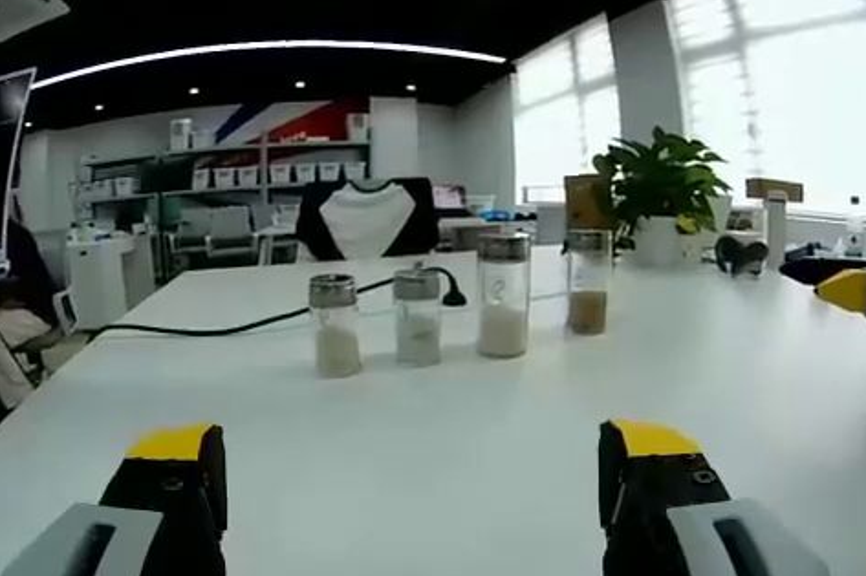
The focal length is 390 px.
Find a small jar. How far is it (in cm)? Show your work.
Location: (502, 277)
Edge pixels: (480, 296), (528, 296)
Apparent size = 528 - 480 = 48 px
True size ~ 4.8 cm
Depth = focal length * true size / apparent size = 390 * 4.8 / 48 = 39.0 cm
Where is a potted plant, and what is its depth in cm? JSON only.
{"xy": [661, 185], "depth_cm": 81.6}
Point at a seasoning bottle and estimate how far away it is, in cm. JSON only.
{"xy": [416, 286], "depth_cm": 35.1}
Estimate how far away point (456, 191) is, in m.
3.50
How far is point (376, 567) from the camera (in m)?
0.13
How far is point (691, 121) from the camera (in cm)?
205.0
